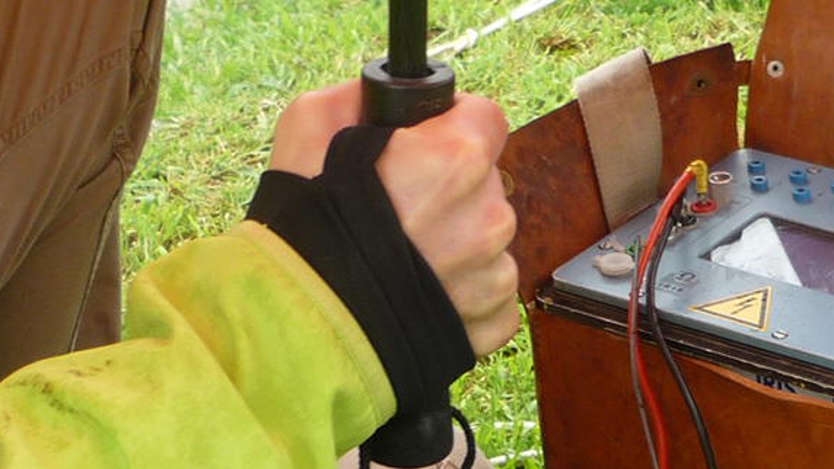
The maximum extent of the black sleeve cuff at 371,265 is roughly 107 mm.
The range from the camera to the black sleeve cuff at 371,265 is 992 mm.
